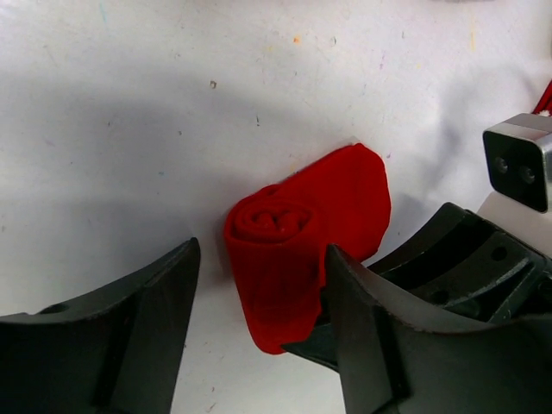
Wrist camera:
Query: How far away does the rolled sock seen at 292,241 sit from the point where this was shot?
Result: Maybe 0.142m.
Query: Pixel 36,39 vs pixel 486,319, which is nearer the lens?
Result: Pixel 36,39 is the nearer one.
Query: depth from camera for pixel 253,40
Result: Looks like 0.134m.
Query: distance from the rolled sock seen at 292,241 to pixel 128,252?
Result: I'd say 0.067m.
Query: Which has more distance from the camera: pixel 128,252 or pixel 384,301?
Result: Pixel 128,252 is the more distant one.
